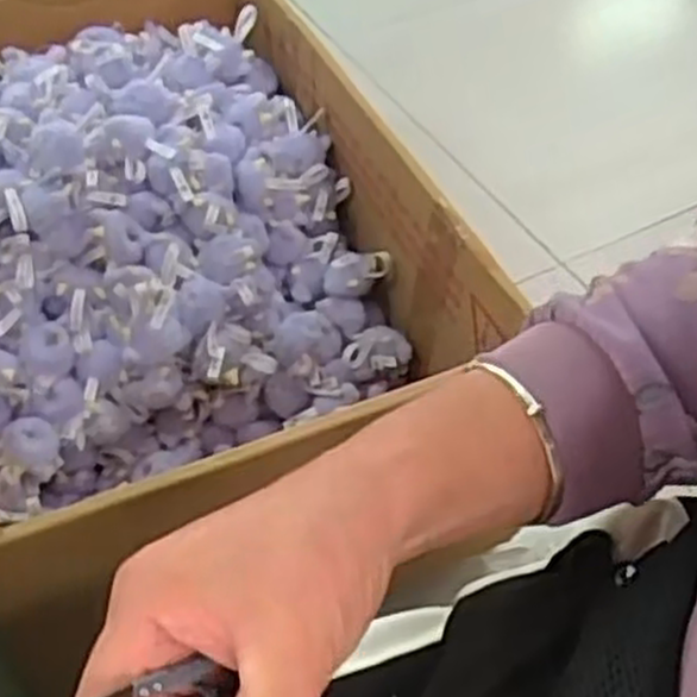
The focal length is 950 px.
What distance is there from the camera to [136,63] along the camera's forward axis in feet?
3.585

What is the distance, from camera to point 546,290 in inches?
44.87

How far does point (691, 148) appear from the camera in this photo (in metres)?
1.342

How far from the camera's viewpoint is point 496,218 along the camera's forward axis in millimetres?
1165

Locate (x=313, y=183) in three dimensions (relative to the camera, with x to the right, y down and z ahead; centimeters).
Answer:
(-3.8, -17.7, 101.0)

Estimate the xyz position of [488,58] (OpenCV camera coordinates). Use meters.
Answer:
(0.236, -0.490, 1.594)

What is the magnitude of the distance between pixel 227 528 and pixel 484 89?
1.432 meters

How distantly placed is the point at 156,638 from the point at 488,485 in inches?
5.08

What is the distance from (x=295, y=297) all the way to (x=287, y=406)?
0.405ft

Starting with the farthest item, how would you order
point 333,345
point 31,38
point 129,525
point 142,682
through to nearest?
1. point 31,38
2. point 333,345
3. point 129,525
4. point 142,682

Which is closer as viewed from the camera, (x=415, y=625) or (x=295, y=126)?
(x=415, y=625)

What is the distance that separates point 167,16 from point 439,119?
0.612m

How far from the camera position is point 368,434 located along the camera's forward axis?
1.107 ft

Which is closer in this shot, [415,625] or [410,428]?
[410,428]

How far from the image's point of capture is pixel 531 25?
1591 mm

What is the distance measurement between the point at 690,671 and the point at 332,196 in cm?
77.1

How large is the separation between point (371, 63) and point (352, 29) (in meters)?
0.071

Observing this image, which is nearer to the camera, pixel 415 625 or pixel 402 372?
pixel 415 625

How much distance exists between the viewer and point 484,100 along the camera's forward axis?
1627mm

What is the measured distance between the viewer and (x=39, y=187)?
0.900 meters

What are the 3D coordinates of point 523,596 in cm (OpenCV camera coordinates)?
(7.3, 10.4, 40.1)

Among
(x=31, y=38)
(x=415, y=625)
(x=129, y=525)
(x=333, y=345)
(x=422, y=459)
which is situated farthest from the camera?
(x=31, y=38)

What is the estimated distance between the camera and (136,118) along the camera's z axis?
93.5cm
